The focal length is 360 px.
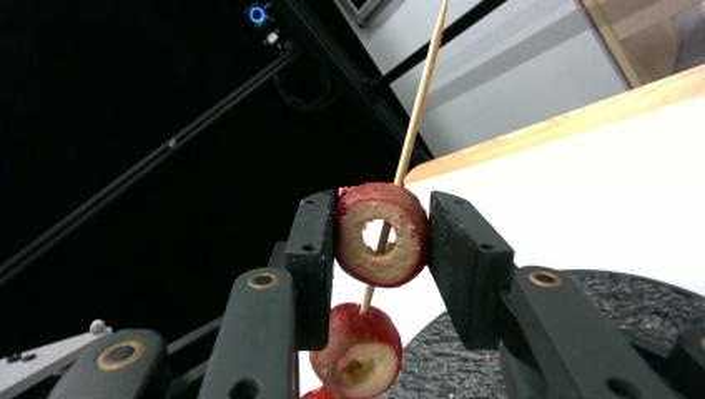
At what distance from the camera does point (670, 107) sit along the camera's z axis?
28.8 centimetres

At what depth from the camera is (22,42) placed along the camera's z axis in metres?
1.003

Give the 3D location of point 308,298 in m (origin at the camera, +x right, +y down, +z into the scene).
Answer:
(-0.009, 0.020, 0.072)

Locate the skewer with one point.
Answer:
(421,92)

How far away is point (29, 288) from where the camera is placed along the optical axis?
94.7 cm

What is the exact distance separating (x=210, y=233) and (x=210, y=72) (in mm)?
578

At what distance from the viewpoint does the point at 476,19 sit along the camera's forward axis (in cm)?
109.6

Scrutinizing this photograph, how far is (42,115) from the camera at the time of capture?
100.8 cm

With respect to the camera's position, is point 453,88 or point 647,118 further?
point 453,88

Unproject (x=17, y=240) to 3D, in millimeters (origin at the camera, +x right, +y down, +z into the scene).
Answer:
(-876, 108, 941)

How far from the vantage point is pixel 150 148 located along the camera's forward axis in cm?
114.5

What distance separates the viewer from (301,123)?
4.856 ft

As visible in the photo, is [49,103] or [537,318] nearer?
[537,318]

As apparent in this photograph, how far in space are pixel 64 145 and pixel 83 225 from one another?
23.8 cm

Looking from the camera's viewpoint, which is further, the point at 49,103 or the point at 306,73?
the point at 306,73

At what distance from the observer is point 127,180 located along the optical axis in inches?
42.20

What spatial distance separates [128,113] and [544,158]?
119.7cm

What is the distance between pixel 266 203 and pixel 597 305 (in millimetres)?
1251
